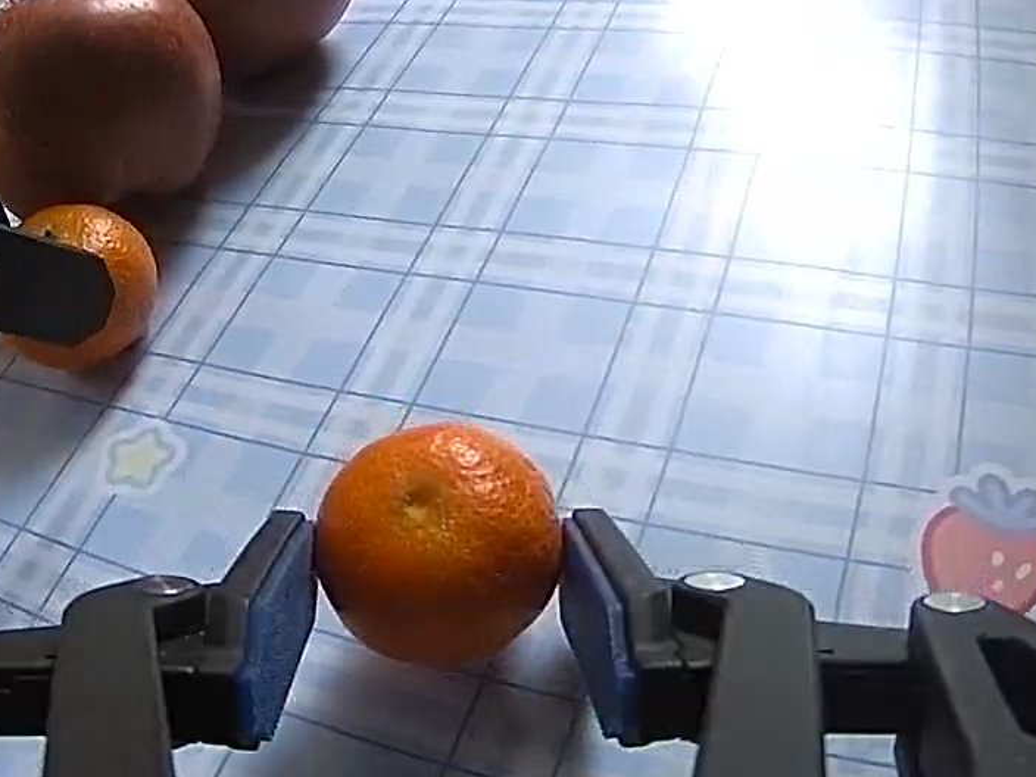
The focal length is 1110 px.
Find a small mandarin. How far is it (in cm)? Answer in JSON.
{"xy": [439, 546], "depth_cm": 13.5}
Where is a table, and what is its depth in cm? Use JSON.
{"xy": [880, 208], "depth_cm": 22.8}
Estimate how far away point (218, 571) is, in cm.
19.7
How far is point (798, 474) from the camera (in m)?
0.184
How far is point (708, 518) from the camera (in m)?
0.182
